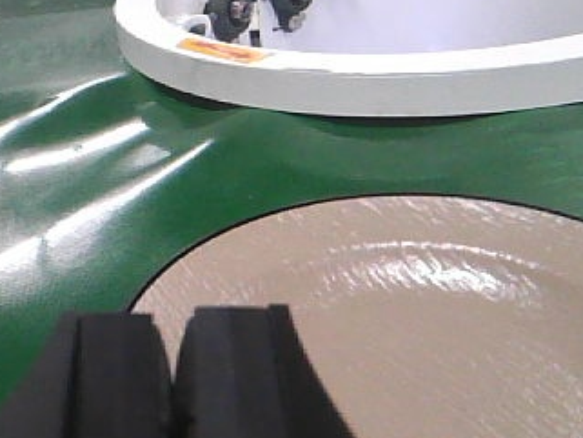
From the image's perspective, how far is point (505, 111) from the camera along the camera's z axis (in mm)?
599

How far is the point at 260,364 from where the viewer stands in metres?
0.103

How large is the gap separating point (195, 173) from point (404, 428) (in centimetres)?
27.8

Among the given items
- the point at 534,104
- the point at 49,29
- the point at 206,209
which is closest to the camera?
the point at 206,209

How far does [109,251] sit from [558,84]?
307mm

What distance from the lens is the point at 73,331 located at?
0.108 metres

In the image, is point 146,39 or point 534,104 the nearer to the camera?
point 534,104

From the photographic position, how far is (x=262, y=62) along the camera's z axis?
62.6 centimetres

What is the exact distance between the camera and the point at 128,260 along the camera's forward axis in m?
0.468

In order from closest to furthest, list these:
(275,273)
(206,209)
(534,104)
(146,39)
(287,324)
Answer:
(287,324)
(275,273)
(206,209)
(534,104)
(146,39)

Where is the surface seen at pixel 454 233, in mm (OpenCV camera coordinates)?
(68, 6, 394)

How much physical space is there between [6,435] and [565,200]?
0.441 m

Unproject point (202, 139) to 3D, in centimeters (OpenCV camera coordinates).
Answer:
(-6.0, -5.4, 60.7)

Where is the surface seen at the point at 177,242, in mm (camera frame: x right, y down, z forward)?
(-62, 13, 483)

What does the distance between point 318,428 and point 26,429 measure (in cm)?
3.0

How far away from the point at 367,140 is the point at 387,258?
209 mm

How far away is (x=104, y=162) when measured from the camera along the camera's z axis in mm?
581

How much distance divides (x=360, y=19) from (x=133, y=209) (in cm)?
66.9

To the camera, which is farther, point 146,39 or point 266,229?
point 146,39

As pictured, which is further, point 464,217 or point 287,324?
point 464,217

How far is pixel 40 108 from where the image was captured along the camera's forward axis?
2.243 ft

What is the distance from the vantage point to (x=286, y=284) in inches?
14.70

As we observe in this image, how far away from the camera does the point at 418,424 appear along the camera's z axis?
1.042 feet
